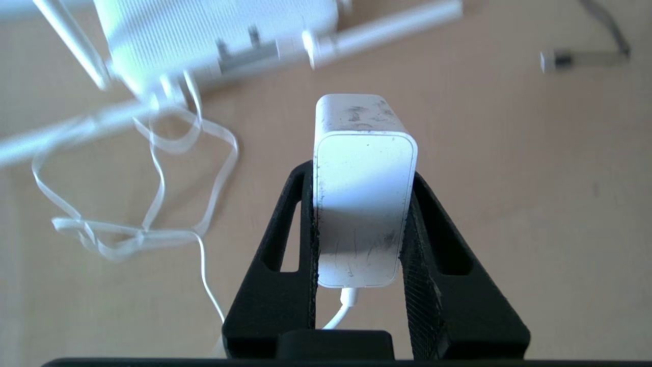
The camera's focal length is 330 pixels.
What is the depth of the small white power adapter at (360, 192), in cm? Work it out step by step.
Real size ≈ 2.9 cm
Edge pixels: (313, 192), (410, 194)
Size in pixels = √((410 - 313)² + (194 - 192)²) = 97 px
Distance = focal length · real size / size in pixels = 330 · 2.9 / 97 = 9.9 cm
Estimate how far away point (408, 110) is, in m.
0.332
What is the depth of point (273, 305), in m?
0.072
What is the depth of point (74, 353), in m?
0.242
